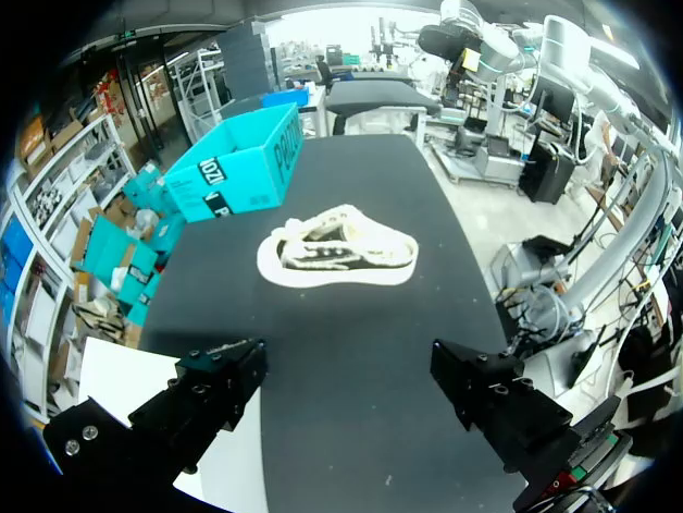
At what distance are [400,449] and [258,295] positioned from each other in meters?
0.32

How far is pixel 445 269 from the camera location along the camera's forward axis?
1.217 ft

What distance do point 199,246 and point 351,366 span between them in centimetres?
42.5

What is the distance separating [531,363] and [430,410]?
0.84m

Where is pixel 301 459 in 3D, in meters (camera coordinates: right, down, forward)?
(-0.054, 0.258, 0.207)

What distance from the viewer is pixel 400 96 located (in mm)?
1241

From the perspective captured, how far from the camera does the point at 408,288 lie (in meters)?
0.36

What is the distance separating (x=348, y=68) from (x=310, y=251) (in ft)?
13.52

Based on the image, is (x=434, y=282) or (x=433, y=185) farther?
(x=433, y=185)

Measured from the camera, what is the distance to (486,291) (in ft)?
1.10

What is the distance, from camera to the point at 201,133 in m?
2.87

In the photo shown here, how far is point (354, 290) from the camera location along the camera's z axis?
0.36 metres

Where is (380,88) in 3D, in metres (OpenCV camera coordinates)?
(0.295, -1.342, 1.464)

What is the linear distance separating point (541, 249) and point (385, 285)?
1003 mm

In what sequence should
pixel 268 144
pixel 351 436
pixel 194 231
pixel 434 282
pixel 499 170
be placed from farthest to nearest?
pixel 499 170 > pixel 194 231 > pixel 268 144 > pixel 434 282 > pixel 351 436

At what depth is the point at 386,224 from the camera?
1.468 ft

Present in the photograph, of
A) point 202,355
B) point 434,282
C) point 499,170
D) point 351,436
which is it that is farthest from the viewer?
point 499,170

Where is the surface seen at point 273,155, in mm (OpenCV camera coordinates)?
(-148, -219, 450)

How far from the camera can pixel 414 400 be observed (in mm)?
247

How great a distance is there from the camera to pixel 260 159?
1.354ft

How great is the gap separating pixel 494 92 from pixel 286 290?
92.36 inches

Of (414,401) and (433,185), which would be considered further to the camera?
(433,185)

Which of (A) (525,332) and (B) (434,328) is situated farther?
(A) (525,332)
